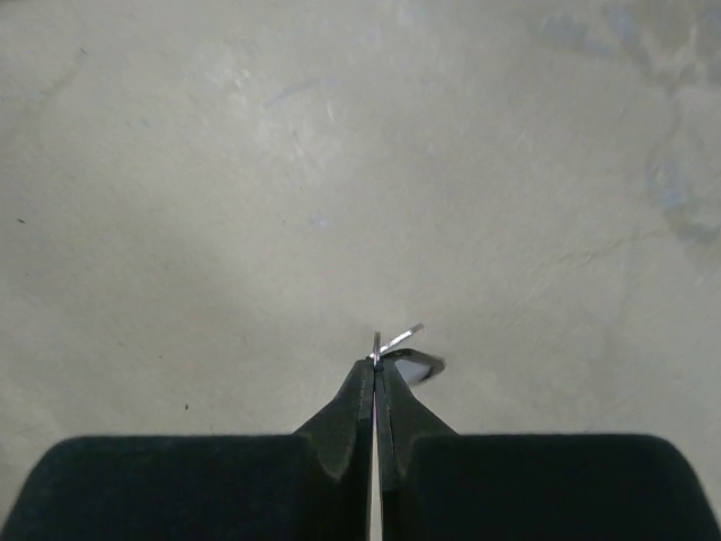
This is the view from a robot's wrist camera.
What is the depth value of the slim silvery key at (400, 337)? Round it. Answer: 0.22 metres.
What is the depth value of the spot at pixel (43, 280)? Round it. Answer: 0.23 metres.
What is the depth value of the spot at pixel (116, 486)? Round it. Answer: 0.03 metres.
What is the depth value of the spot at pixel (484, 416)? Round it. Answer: 0.22 metres.
